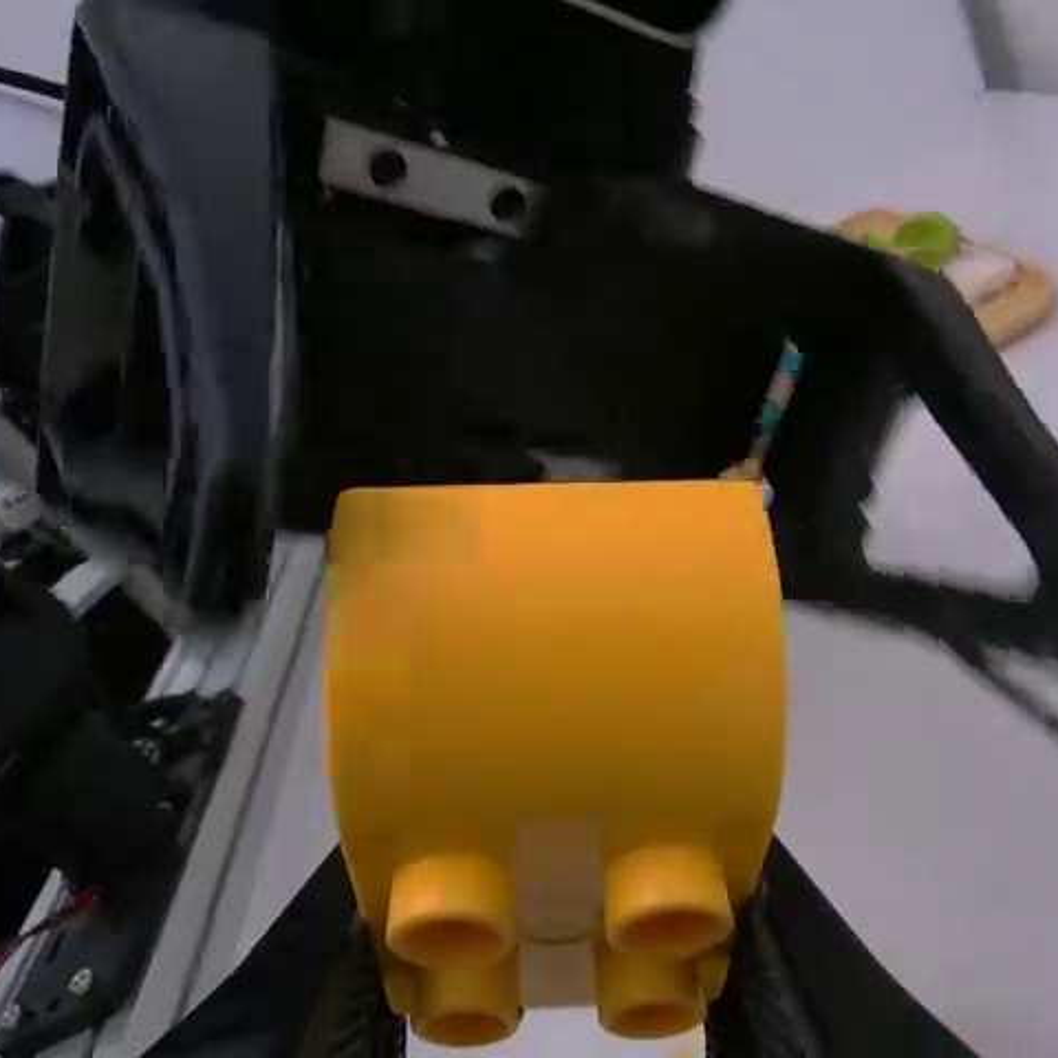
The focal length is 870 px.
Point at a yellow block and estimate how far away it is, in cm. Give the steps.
Location: (556, 664)
Opposite edges: (329, 769), (783, 757)
Apparent span = √((783 - 329)² + (769 - 757)²) = 454 px
Physical span ≈ 3.4 cm
Distance from the camera = focal length × physical span / apparent span = 870 × 3.4 / 454 = 6.5 cm
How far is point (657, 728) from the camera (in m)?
0.063
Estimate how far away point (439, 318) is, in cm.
13.3
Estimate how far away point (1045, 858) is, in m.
0.236
